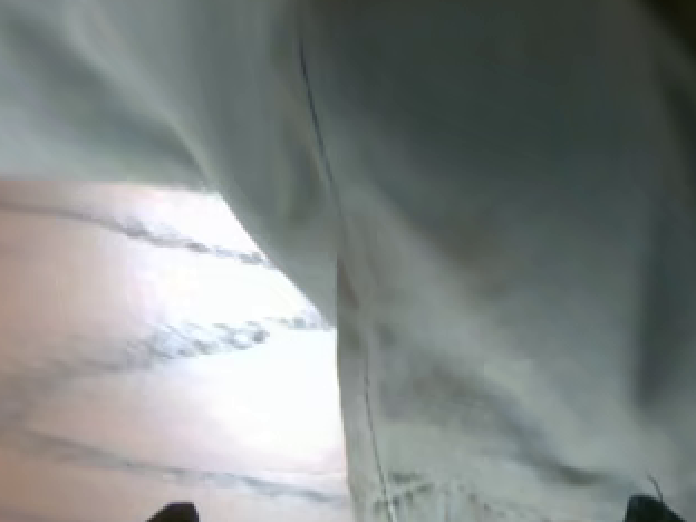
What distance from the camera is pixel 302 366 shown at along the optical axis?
0.566ft

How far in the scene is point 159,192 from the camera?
156 millimetres

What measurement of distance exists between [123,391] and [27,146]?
0.207 feet

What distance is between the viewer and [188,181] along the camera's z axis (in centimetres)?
15.3

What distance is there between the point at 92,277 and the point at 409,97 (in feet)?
0.288

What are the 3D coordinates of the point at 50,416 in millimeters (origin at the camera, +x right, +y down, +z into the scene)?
(-72, 38, 182)

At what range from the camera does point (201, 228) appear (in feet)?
0.520

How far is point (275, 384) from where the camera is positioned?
17.5 cm

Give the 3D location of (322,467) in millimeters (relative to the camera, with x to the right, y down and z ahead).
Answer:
(-6, 53, 185)

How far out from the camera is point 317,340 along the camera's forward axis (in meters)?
0.169

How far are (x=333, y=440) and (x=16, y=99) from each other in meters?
0.103

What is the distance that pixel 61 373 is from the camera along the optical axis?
176 mm

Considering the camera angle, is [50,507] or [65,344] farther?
[50,507]

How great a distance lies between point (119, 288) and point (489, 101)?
0.095 m

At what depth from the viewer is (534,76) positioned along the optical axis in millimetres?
113
